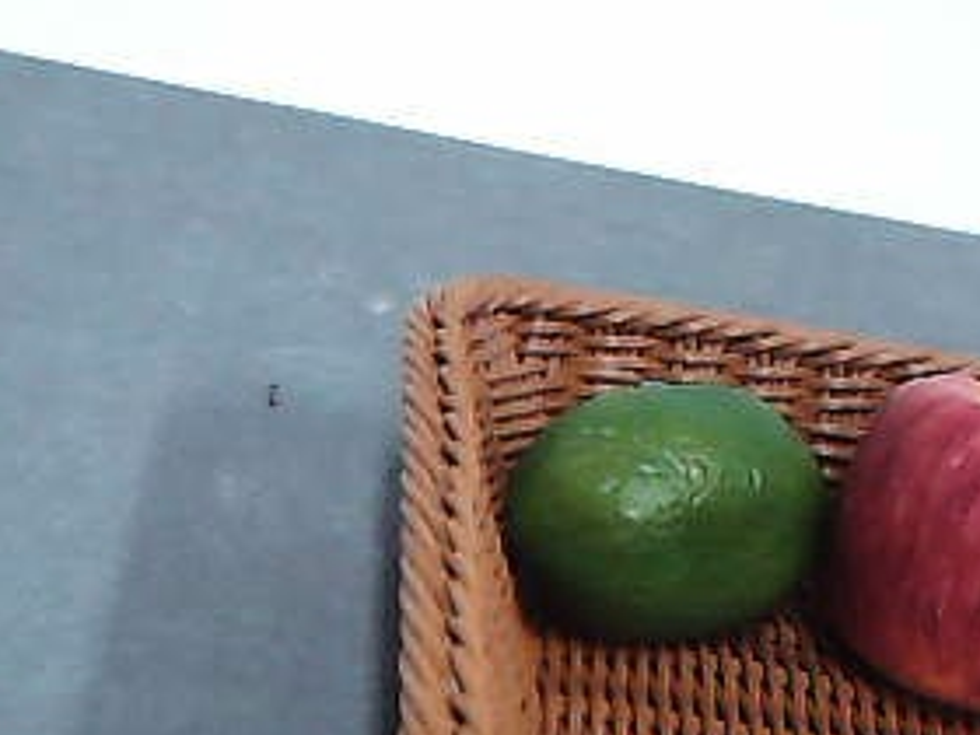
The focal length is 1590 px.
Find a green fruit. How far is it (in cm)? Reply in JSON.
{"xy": [666, 505], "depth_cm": 33.5}
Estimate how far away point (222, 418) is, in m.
0.45
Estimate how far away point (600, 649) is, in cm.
36.2
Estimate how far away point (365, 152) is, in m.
0.68
